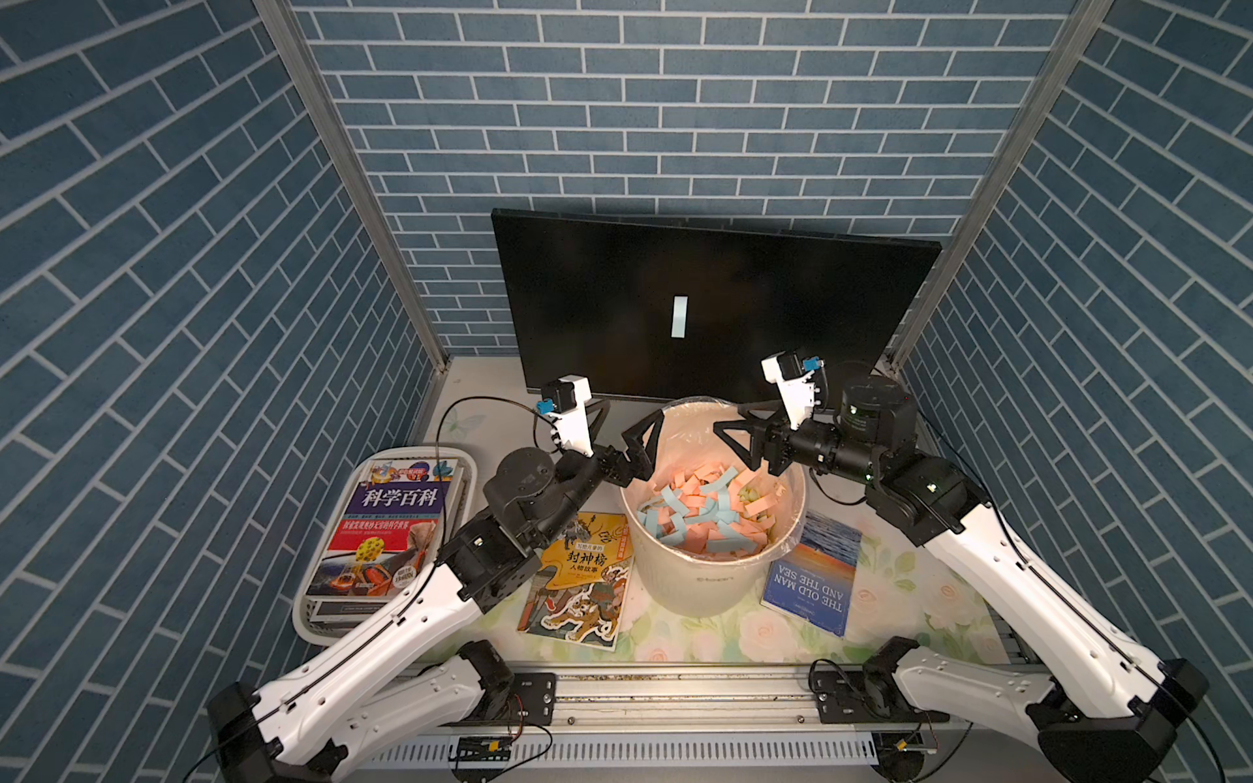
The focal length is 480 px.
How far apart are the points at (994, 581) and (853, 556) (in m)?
0.48
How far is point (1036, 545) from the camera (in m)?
0.83
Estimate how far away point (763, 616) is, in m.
0.84
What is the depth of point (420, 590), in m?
0.47
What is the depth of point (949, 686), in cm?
56.7
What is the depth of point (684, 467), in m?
0.88
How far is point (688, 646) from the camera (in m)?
0.81
